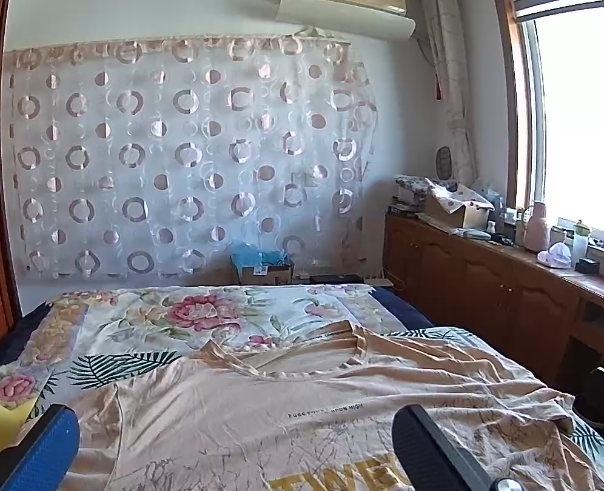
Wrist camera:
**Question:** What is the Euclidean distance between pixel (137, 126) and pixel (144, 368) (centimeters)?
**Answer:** Somewhere around 177.1 cm.

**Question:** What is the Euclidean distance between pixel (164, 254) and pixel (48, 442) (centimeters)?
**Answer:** Somewhere around 209.0 cm.

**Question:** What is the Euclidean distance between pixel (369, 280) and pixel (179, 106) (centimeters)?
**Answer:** Somewhere around 152.7 cm.

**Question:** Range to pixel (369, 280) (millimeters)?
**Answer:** It's roughly 2346 mm from the lens.

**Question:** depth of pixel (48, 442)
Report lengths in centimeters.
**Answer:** That's 7.0 cm.

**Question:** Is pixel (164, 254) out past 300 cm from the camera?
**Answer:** no

